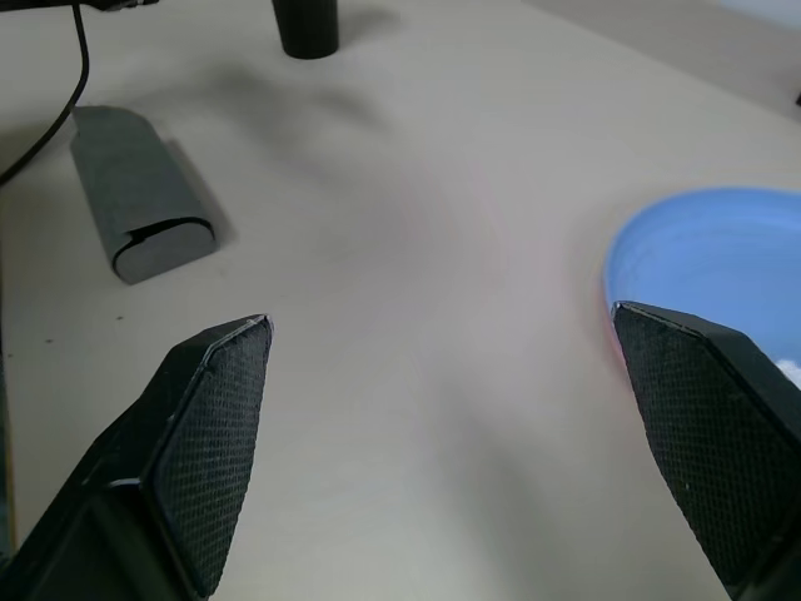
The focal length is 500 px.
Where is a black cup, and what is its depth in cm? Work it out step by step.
Pixel: (307, 21)
Opposite edges: (279, 30), (338, 30)
Size in the image = 338 - 279 = 59 px
Actual size ≈ 6.0 cm
Depth = focal length × actual size / size in the image = 500 × 6.0 / 59 = 50.8 cm
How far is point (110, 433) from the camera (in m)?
0.061
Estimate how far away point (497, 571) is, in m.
0.192
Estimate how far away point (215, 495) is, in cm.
7.0
